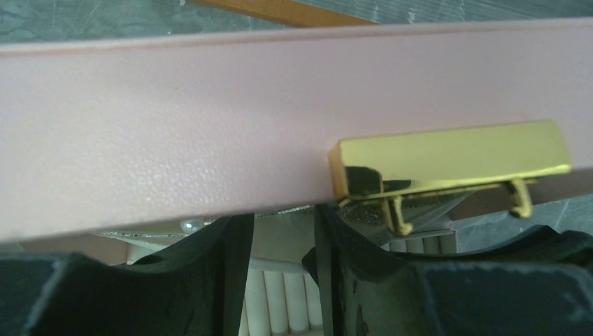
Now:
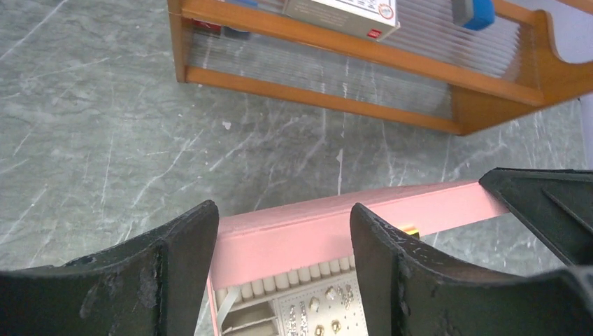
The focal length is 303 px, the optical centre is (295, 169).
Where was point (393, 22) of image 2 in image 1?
out of view
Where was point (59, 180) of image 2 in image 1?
out of view
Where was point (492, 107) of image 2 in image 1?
out of view
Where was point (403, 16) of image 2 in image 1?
out of view
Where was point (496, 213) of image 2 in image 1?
moved
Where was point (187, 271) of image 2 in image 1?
on the gripper
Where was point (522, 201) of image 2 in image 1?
moved
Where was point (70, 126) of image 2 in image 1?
out of view
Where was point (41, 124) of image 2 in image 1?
out of view
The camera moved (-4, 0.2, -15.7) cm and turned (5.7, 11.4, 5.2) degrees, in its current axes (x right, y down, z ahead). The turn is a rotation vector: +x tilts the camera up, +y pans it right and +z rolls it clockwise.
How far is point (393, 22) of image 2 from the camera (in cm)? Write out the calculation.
In image 1: out of view, so can't triangulate
Depth ≈ 30.9 cm
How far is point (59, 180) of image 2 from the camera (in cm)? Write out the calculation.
In image 1: out of view, so can't triangulate
Depth ≈ 35.2 cm
